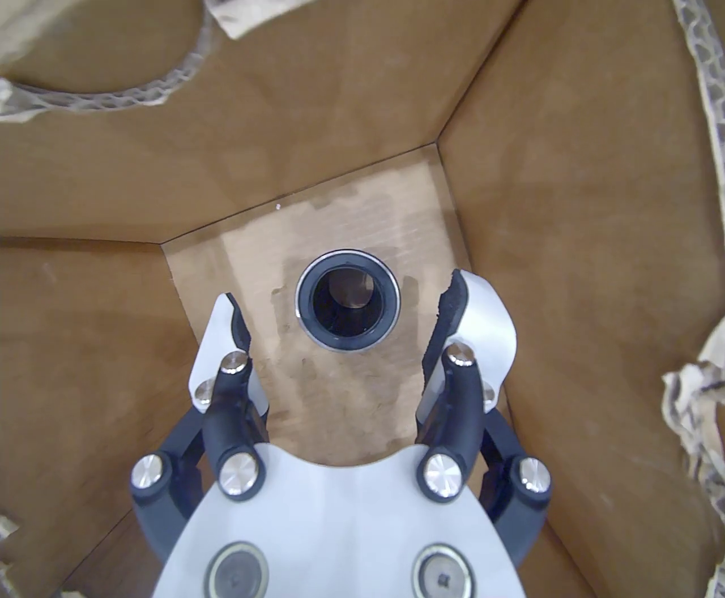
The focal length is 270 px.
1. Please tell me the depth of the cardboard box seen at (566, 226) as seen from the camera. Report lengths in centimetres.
9.0
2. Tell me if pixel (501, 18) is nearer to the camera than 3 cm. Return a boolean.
False
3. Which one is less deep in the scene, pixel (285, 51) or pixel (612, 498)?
pixel (285, 51)
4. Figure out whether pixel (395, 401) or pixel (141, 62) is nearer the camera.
pixel (141, 62)
